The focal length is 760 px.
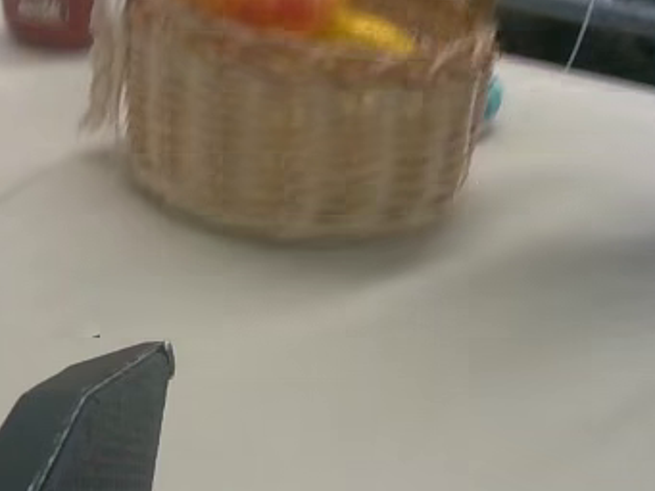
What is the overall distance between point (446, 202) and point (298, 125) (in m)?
0.10

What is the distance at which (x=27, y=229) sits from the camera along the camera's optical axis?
33.5cm

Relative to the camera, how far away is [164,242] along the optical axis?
0.34m

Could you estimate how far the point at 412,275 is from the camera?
0.34 m

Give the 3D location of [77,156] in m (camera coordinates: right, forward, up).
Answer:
(-0.129, 0.398, 0.046)

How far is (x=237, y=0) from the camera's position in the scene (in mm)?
377

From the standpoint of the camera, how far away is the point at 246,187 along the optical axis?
1.107ft

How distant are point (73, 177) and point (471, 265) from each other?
19.7 centimetres

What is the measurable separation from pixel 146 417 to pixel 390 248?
0.887 ft

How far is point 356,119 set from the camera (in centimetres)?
32.4

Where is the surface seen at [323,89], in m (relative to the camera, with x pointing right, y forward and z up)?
(-0.001, 0.316, 0.063)

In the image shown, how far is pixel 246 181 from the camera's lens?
0.34m

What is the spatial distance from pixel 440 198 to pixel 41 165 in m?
0.20

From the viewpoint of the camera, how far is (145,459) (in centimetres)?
9.0

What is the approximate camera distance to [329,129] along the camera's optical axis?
325 mm

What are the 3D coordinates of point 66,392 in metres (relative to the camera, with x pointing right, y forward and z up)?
(-0.026, 0.074, -0.015)
